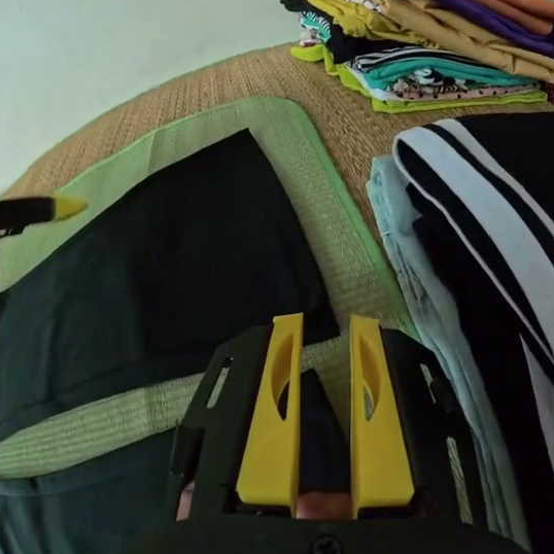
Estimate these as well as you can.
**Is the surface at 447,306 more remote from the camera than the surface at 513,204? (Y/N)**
Y

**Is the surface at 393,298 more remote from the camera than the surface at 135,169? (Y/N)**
N

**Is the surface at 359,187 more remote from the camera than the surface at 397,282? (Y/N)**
Y

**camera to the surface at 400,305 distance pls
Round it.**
22 cm

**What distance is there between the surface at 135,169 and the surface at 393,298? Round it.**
43 cm

